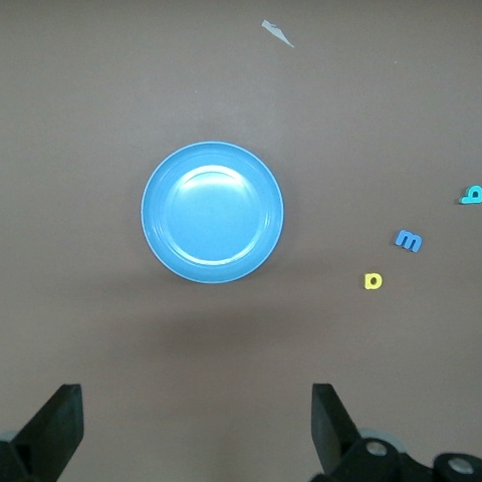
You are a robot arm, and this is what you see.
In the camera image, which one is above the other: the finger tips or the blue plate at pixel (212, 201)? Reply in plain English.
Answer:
The blue plate at pixel (212, 201) appears above the finger tips in the camera image.
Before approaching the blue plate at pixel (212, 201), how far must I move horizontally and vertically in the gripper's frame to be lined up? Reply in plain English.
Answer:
The sideways and vertical offset from the gripper's axis to the blue plate at pixel (212, 201) is 6 mm to the left and 90 mm up.
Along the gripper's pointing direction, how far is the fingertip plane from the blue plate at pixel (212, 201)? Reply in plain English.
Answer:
Moving straight along its axis, the tool tip reaches the level of the blue plate after 400 mm.
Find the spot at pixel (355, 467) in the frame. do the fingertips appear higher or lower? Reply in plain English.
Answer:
In the frame, the fingertips appear higher than the spot at pixel (355, 467).
